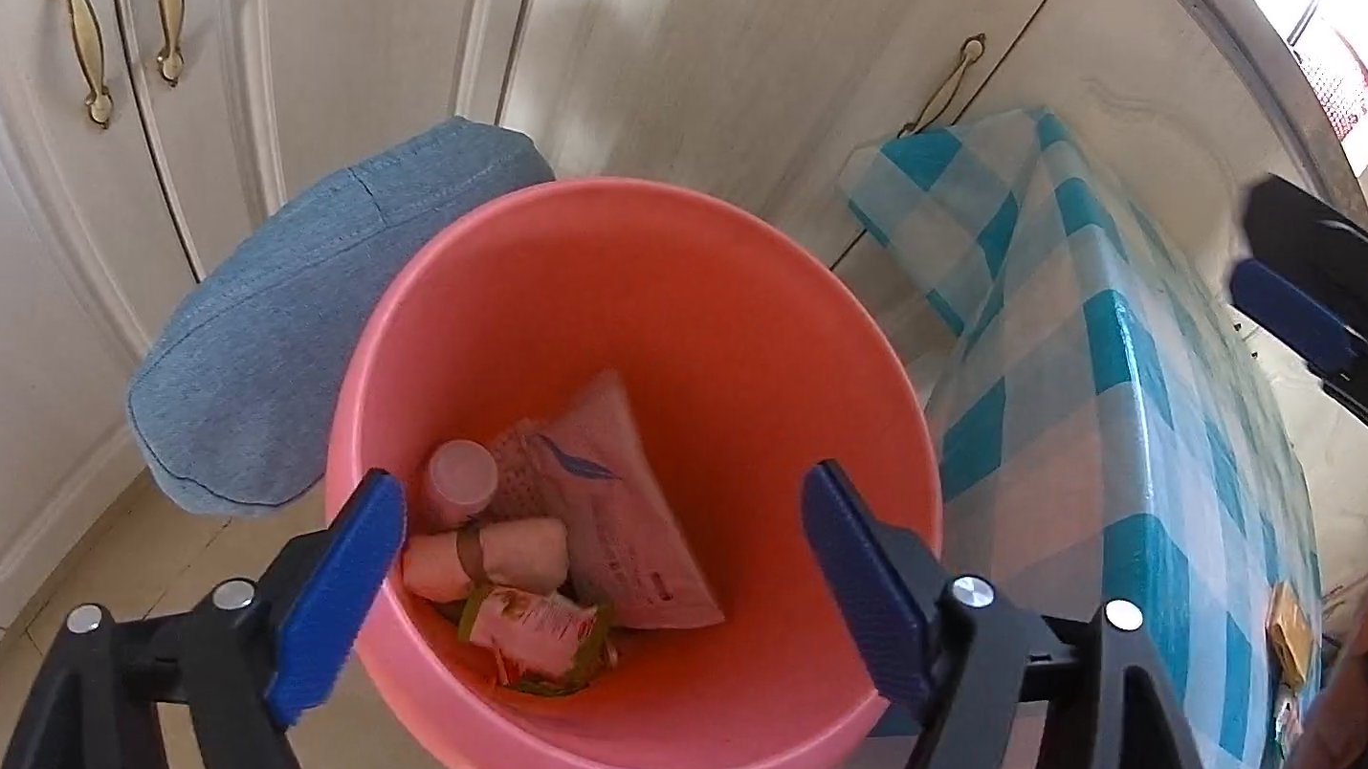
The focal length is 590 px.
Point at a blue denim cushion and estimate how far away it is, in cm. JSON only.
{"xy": [305, 343], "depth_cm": 21.7}
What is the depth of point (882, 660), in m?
0.07
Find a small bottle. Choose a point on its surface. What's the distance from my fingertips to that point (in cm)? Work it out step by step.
Where the fingertips would meet: pixel (600, 470), depth ≈ 13.1 cm
Small bottle: pixel (463, 477), depth ≈ 29.2 cm
Ahead = object depth − fingertip depth = 29.2 − 13.1 = 16.1 cm
Right of the fingertips ≈ -7.2 cm
Down from the fingertips ≈ 4.9 cm
Total distance = √(ahead² + right² + down²) = √(16.1² + (-7.2)² + 4.9²) = 18.3 cm
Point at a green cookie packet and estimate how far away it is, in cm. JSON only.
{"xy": [535, 626], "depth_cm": 28.4}
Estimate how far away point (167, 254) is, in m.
0.35
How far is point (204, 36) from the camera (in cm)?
26.8
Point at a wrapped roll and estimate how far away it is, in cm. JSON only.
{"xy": [496, 549], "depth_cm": 29.9}
